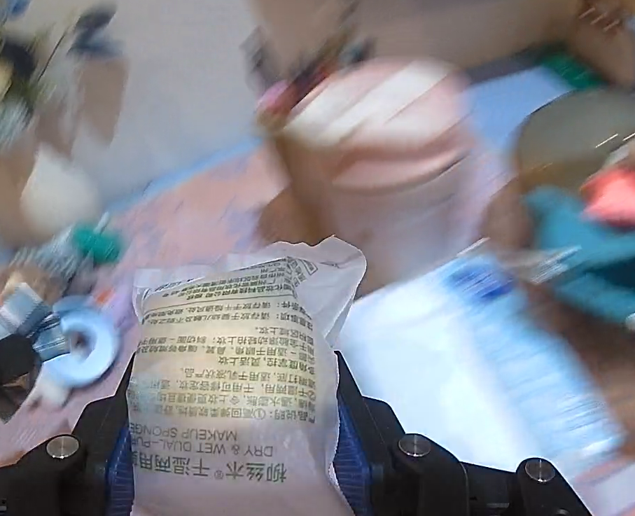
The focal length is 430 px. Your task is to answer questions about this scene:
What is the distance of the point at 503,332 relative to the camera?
0.630 feet

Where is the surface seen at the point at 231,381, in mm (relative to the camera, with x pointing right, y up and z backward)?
(-17, -26, -86)

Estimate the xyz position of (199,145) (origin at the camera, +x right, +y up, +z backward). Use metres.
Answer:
(-0.149, 0.147, -0.530)

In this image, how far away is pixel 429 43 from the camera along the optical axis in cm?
49.2

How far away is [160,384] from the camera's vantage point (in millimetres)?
85

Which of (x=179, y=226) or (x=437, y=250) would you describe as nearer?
(x=437, y=250)

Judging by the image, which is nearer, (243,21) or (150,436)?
(150,436)

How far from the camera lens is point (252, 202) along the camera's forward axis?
16.41 inches

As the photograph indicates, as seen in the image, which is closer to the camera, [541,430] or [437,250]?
[541,430]

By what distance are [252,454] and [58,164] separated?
1.578ft

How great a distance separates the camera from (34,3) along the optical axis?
1.146 ft

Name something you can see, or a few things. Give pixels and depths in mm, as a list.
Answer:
- pink cup [388, 156]: 176 mm

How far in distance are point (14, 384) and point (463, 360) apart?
0.686 feet

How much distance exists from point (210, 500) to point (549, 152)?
32.4 cm

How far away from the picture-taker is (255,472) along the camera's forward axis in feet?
0.261

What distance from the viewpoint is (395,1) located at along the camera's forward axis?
0.448 metres

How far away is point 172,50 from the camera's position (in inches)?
17.29

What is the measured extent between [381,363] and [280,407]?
124 millimetres
